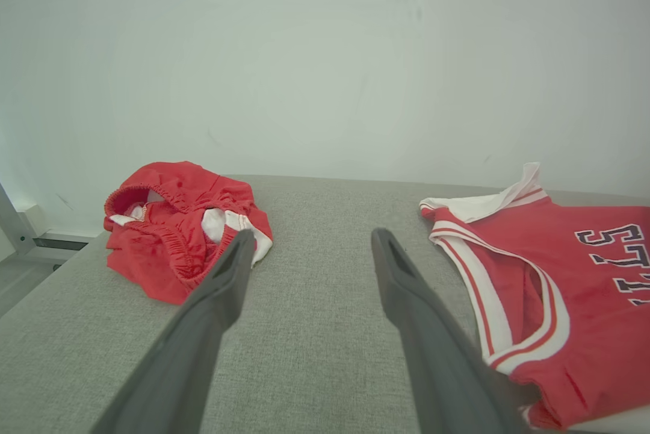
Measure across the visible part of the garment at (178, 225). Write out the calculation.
Actual span ≈ 16.9 cm
Endpoints: (108, 264), (250, 187)
Span in pixels = √((250 - 108)² + (264 - 187)²) = 162 px
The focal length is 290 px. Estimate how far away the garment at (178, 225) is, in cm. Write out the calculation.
Depth = focal length × actual span / span in pixels = 290 × 16.9 / 162 = 30.3 cm
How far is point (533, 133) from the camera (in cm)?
55.1
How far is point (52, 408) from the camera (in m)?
0.183
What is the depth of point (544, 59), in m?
0.489
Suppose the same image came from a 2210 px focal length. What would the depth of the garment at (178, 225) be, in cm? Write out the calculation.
Depth = focal length × actual span / span in pixels = 2210 × 16.9 / 162 = 230.5 cm
